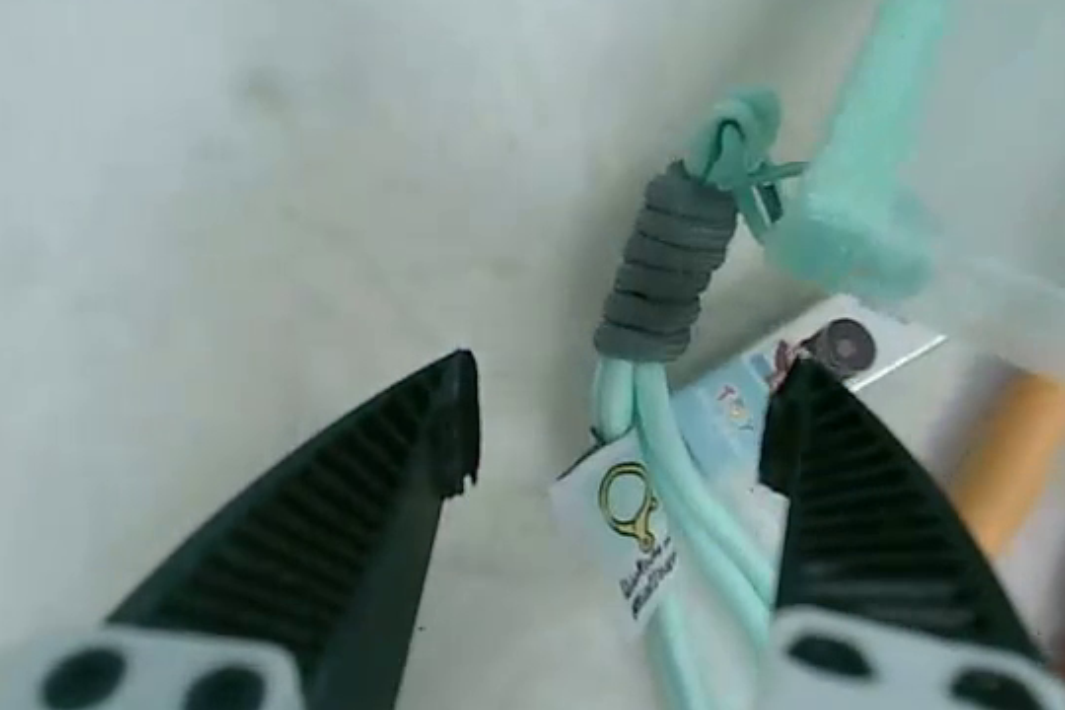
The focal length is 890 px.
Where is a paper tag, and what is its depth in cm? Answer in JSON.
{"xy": [608, 507], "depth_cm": 18.0}
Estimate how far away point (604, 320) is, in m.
0.179
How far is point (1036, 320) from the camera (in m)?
0.169
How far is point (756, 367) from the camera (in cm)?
17.5
